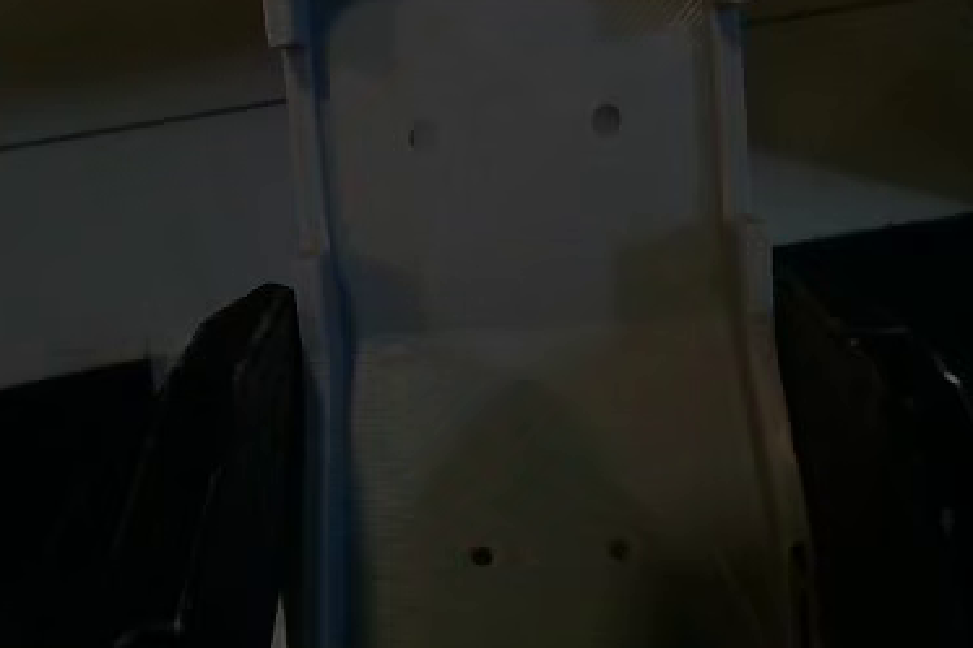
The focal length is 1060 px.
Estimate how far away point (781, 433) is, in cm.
9.9
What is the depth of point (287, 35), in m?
0.107
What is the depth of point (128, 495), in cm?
7.3
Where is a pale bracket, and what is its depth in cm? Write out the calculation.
Location: (532, 329)
Opposite edges: (310, 342), (771, 297)
Apparent span = √((771 − 310)² + (342 − 297)²) = 463 px
Real span ≈ 4.6 cm
Distance from the camera = focal length × real span ÷ apparent span = 1060 × 4.6 ÷ 463 = 10.5 cm
